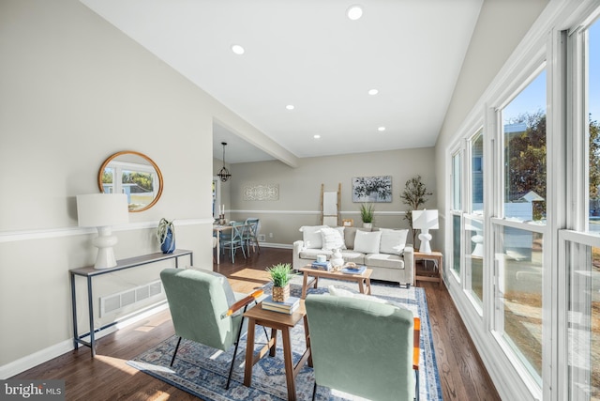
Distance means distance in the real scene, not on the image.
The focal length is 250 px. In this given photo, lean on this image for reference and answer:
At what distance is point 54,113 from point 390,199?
6.05 m

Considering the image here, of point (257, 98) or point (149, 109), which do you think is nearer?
point (149, 109)

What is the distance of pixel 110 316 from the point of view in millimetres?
2465

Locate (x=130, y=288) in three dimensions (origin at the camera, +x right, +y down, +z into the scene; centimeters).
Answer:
(-183, 95, 265)

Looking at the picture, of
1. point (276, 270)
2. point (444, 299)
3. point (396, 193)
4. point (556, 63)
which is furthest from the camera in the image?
point (396, 193)

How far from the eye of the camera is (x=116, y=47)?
2.52 meters

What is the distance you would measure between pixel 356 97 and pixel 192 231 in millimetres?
3054

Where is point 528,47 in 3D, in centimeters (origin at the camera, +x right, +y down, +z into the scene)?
(120, -80, 129)

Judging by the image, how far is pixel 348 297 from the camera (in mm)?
1311

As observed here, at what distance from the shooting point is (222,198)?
305 inches

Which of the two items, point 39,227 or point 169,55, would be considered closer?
point 39,227

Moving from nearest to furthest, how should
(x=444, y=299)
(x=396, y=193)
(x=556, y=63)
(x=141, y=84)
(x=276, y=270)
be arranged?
1. (x=556, y=63)
2. (x=276, y=270)
3. (x=141, y=84)
4. (x=444, y=299)
5. (x=396, y=193)

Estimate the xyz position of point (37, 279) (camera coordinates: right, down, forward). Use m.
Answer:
(-2.11, 0.63, 1.97)

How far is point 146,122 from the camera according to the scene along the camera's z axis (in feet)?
9.25

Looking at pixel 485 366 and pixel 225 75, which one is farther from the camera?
pixel 225 75

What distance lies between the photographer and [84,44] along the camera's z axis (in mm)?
2275

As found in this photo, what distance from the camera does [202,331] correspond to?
5.85 ft

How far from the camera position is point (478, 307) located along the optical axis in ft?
7.77

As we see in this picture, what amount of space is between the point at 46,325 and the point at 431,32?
426 centimetres

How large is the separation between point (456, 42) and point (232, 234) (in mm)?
4907

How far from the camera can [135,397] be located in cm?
162

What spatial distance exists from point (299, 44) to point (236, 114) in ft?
6.51

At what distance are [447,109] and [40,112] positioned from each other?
4.86m
